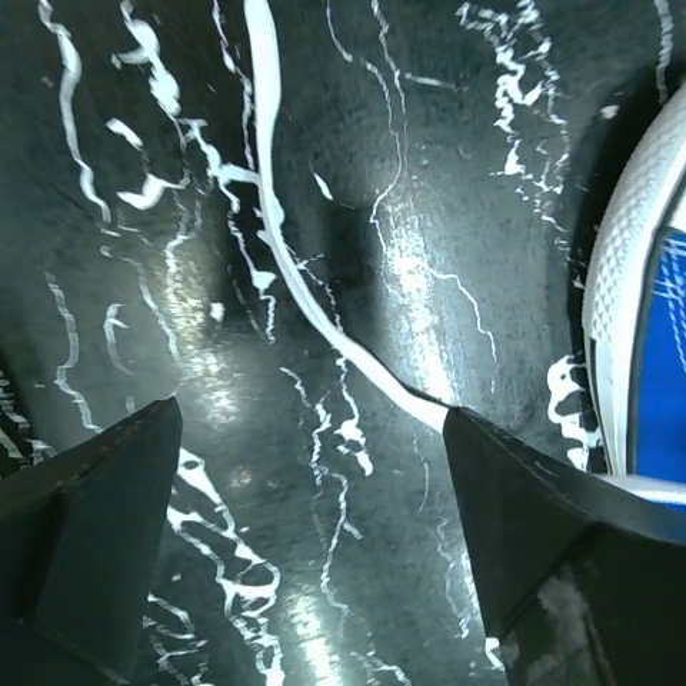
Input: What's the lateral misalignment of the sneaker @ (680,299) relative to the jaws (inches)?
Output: Right: 4.6 in
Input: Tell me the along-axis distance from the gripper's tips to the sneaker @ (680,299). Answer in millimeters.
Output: Approx. 46 mm
